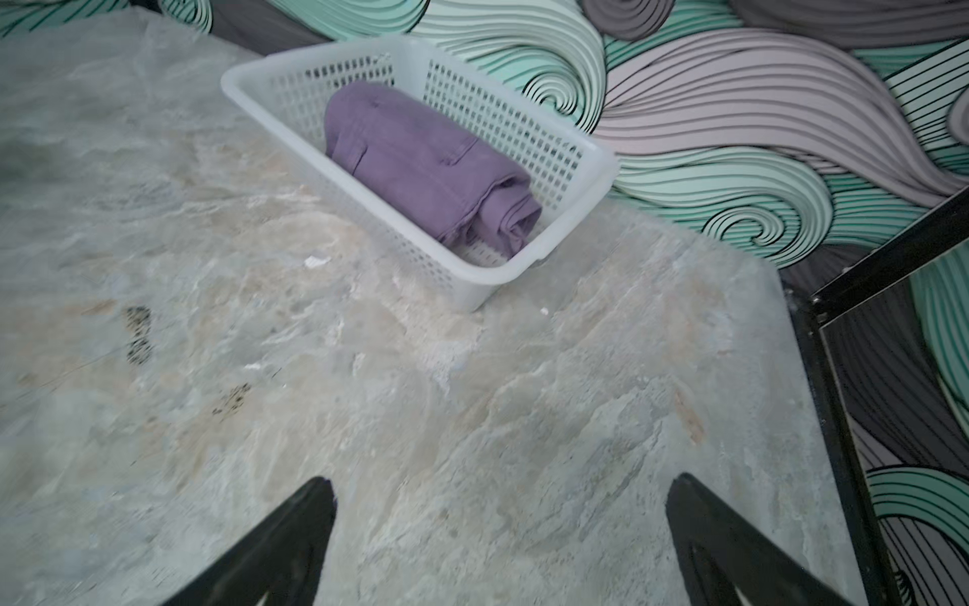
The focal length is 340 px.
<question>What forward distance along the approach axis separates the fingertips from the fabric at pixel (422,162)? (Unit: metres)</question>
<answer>0.300 metres</answer>
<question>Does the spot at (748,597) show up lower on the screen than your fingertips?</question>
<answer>yes</answer>
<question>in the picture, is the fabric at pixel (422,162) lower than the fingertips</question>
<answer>no</answer>
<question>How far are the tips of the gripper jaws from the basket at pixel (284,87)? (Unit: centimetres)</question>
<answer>44.3 centimetres</answer>
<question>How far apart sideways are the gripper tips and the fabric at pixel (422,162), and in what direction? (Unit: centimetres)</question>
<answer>left 7.0 centimetres</answer>
